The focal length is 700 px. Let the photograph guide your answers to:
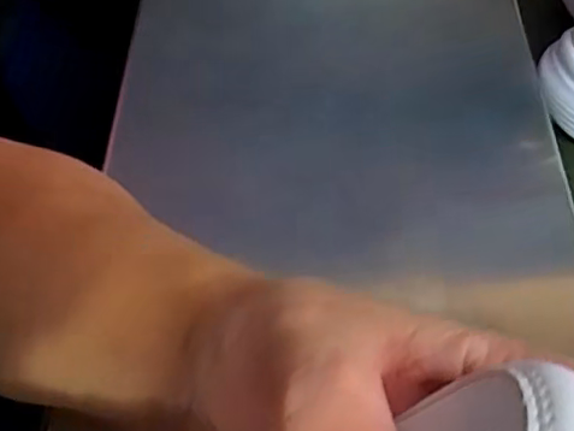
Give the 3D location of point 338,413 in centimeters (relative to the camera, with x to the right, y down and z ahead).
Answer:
(0.9, 3.4, 12.7)

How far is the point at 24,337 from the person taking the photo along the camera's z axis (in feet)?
0.86

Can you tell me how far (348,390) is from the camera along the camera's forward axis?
0.13 meters

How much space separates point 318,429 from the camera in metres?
0.13

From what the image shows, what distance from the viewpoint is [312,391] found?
12.9 centimetres

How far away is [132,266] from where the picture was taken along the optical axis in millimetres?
232

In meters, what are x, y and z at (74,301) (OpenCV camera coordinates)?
(-0.069, 0.027, 0.244)

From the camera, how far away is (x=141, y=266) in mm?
231

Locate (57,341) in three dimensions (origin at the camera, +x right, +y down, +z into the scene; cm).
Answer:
(-7.6, 4.1, 24.9)

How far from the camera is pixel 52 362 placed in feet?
0.83

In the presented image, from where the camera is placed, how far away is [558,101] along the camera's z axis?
387mm

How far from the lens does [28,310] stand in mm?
261
